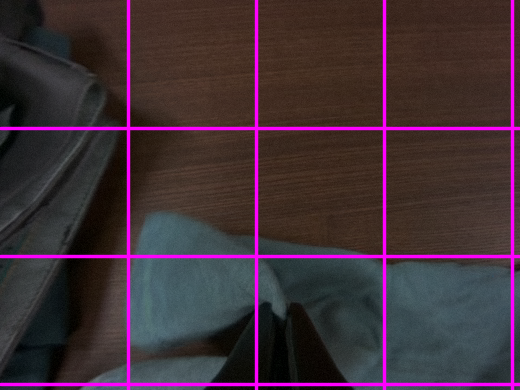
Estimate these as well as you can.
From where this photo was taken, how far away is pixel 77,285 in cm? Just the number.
22.8
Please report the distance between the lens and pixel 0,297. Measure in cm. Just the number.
17.8
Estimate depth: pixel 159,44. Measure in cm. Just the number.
26.6
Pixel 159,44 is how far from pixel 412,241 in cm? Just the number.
23.1
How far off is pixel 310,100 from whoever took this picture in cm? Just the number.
25.5
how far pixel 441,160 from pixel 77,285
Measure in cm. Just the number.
25.8
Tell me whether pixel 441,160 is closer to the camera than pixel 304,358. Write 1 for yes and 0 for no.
0
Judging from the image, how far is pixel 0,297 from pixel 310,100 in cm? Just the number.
21.5
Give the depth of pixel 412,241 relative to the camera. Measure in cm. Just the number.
23.1
